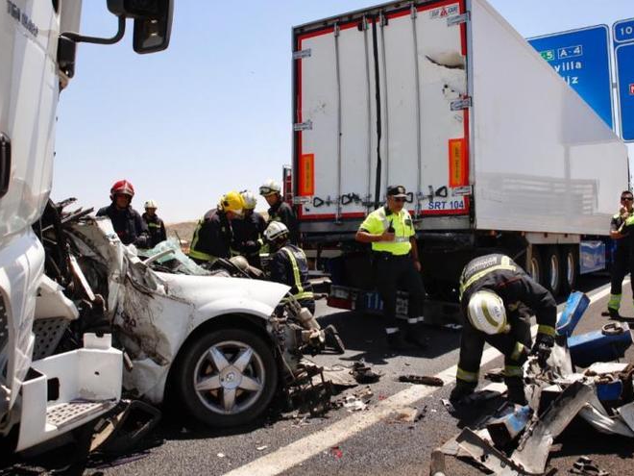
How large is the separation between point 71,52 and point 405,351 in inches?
173

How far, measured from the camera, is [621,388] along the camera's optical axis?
3.78m

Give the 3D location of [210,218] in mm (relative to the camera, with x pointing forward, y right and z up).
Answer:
(6782, -1129, 205)

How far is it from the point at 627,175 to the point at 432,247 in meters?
11.5

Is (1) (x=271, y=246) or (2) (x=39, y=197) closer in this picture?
(2) (x=39, y=197)

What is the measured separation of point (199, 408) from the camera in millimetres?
3828

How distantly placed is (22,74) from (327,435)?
2582mm

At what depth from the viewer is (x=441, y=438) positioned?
3765 millimetres

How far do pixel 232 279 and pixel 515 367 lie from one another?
204 cm

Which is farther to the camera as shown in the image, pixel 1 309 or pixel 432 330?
pixel 432 330

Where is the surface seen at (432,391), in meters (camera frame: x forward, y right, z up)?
(4.76, 0.89, -1.18)

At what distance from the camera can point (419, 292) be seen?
6.55 meters

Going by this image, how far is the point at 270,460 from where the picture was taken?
342 cm

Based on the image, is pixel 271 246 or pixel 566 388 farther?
pixel 271 246

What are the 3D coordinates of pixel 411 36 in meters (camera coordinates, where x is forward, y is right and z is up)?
(7.16, 1.09, 2.32)

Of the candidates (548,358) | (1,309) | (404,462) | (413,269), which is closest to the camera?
(1,309)

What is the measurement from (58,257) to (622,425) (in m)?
3.33

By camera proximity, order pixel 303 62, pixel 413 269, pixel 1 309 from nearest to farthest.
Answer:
pixel 1 309
pixel 413 269
pixel 303 62

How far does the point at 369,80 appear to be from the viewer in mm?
7522

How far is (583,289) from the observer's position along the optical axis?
12173mm

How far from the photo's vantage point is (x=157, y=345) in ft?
12.4

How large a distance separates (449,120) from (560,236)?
4342mm

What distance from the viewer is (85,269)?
375cm
